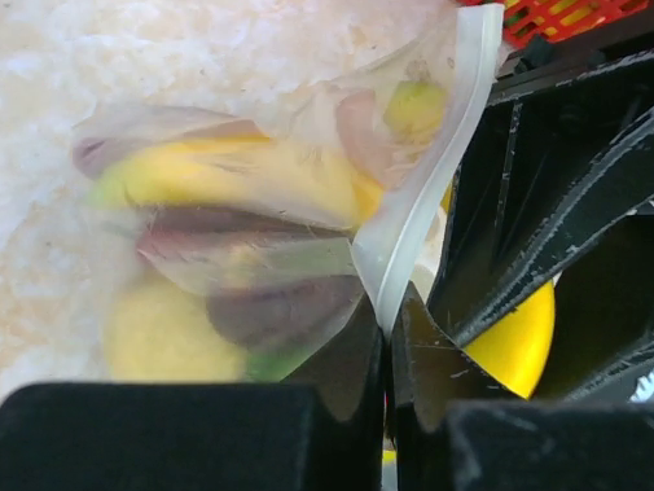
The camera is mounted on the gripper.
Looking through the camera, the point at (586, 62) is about 130mm away.
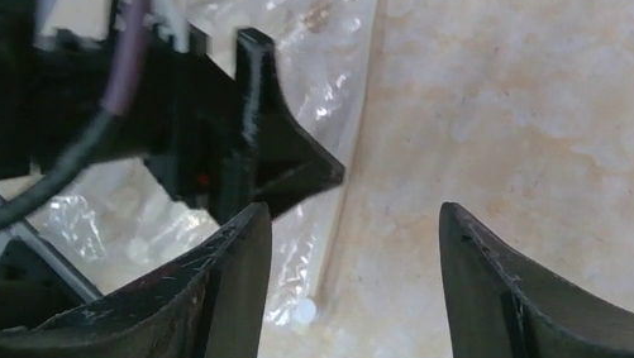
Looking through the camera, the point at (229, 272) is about 103mm away.
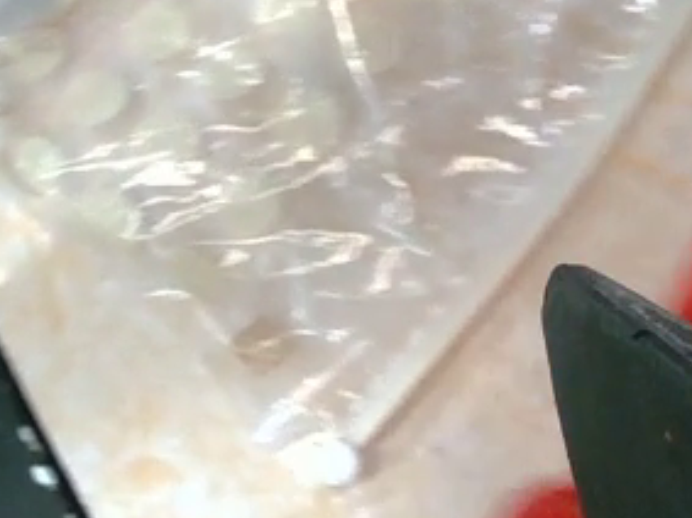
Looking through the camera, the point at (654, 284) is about 396mm away.
